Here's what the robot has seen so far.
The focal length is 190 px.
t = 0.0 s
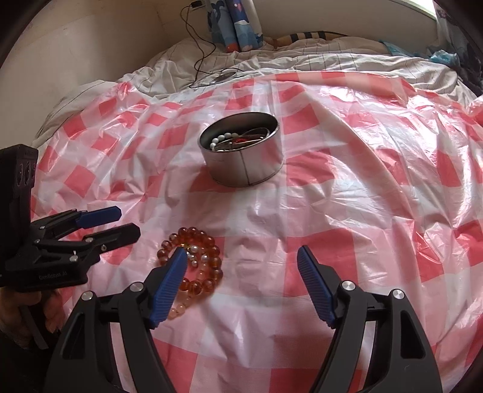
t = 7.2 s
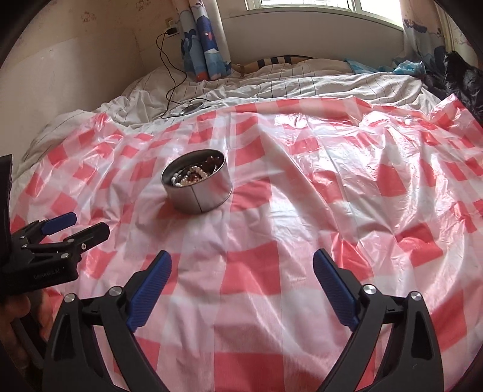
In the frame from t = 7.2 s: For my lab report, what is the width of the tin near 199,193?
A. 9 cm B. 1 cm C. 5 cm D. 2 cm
A

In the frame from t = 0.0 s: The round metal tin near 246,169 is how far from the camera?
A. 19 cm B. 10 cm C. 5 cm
A

